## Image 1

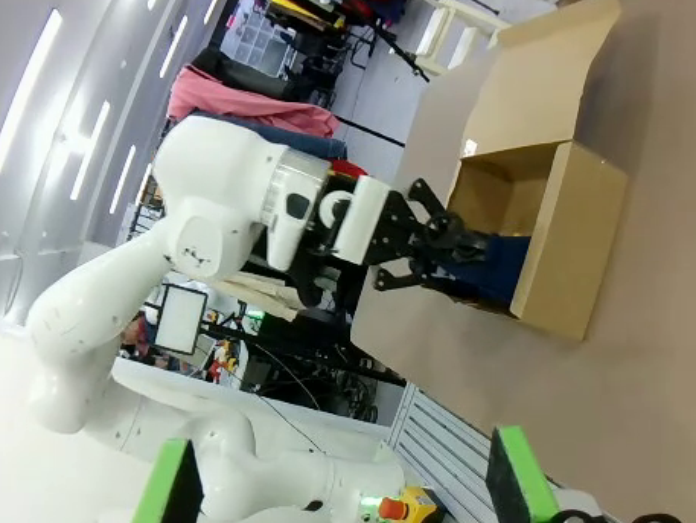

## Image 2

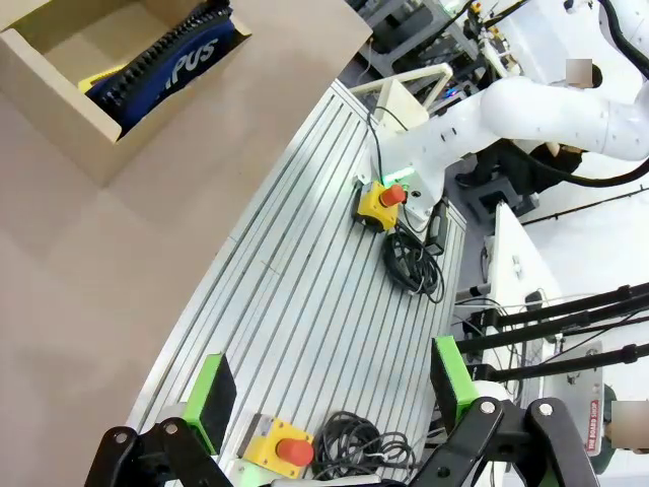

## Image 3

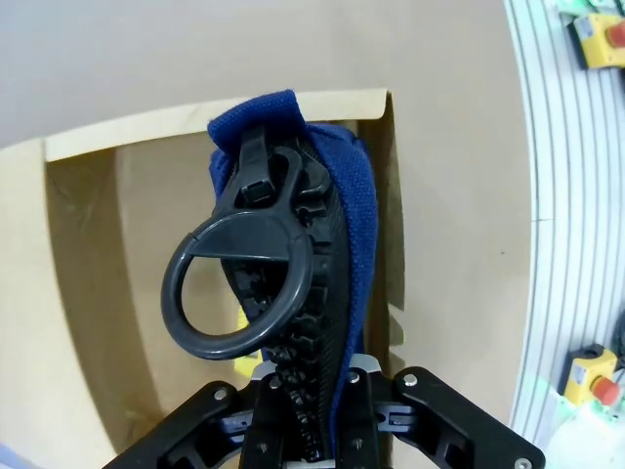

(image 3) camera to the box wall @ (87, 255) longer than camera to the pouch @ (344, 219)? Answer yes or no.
yes
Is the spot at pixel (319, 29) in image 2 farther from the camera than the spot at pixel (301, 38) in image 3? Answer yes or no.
yes
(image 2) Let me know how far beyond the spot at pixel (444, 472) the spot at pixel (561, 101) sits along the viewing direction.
0.45 meters
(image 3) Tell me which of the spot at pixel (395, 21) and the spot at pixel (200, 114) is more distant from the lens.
the spot at pixel (395, 21)
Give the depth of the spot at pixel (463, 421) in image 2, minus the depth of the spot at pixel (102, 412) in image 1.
-0.72 meters
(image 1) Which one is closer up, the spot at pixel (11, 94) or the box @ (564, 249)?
the box @ (564, 249)
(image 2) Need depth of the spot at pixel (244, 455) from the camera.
0.44 meters
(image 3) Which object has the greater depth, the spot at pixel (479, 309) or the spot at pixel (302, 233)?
the spot at pixel (479, 309)
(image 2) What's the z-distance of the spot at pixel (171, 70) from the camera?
0.29 meters
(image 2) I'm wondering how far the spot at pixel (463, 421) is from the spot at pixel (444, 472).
0.02 meters
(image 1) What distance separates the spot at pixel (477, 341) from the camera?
0.71 meters
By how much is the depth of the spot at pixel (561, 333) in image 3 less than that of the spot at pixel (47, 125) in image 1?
3.17 meters
